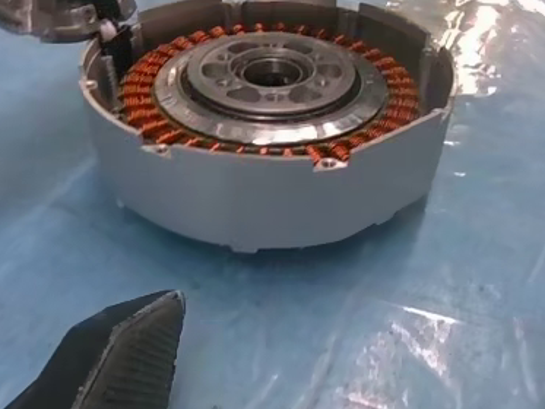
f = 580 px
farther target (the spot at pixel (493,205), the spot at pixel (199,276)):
spot at pixel (493,205)
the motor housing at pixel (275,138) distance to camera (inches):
5.2
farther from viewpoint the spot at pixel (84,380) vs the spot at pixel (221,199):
spot at pixel (221,199)
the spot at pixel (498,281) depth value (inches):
5.5
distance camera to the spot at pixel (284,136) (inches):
5.2
